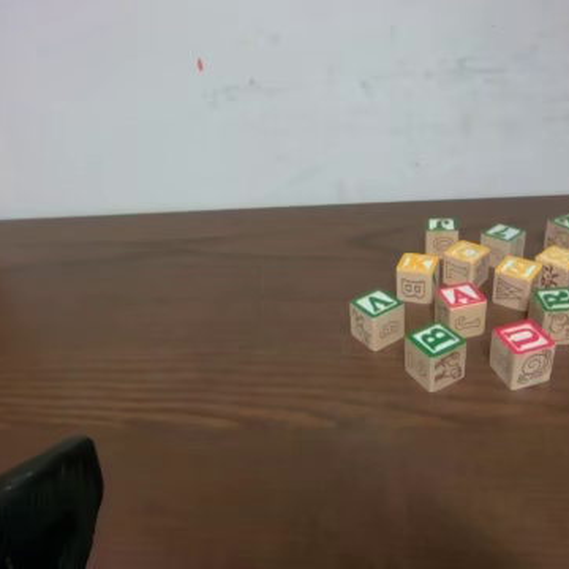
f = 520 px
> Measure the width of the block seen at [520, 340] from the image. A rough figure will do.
43 millimeters
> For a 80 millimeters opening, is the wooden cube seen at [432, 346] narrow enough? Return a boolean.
True
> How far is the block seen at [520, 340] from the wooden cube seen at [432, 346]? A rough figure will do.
57 millimeters
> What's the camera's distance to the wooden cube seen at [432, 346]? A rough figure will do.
330 millimeters
